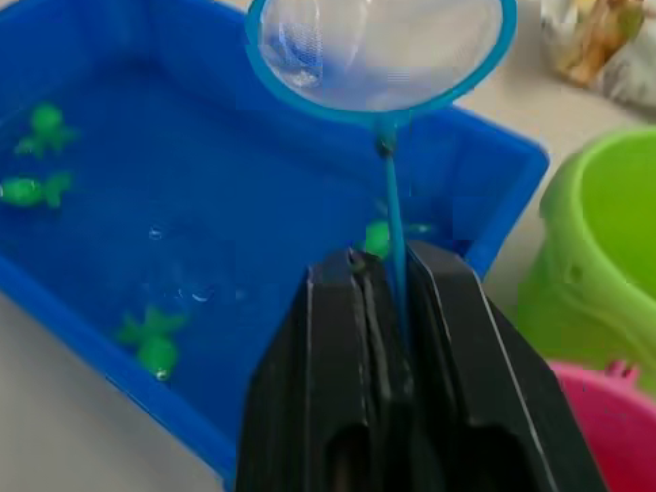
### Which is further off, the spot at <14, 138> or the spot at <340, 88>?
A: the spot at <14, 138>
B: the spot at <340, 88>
A

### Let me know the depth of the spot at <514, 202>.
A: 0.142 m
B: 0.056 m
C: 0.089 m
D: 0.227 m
D

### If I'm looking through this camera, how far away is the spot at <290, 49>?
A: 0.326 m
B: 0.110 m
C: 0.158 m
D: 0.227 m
C

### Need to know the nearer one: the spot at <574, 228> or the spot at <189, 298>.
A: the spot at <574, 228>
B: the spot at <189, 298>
A

